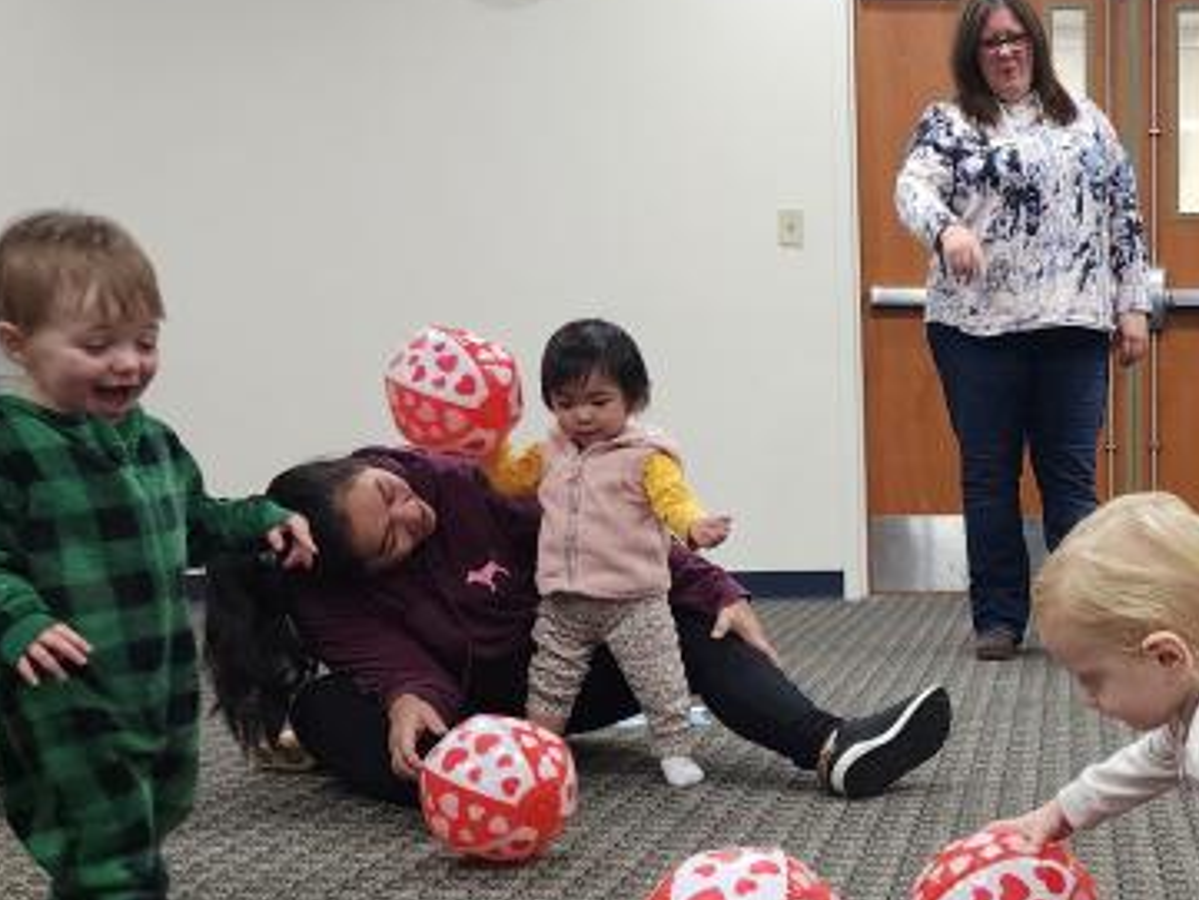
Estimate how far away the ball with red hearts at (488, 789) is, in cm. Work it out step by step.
Edges: (418, 789), (577, 789)
Physical size ~ 18.5 cm
Apparent size = 577 - 418 = 159 px
Focal length ~ 1680 px
Depth = focal length * physical size / apparent size = 1680 * 18.5 / 159 = 195.5 cm
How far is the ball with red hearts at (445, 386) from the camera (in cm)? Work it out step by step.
Edges: (384, 392), (523, 392)
Physical size ~ 21.4 cm
Apparent size = 523 - 384 = 139 px
Depth = focal length * physical size / apparent size = 1680 * 21.4 / 139 = 258.6 cm
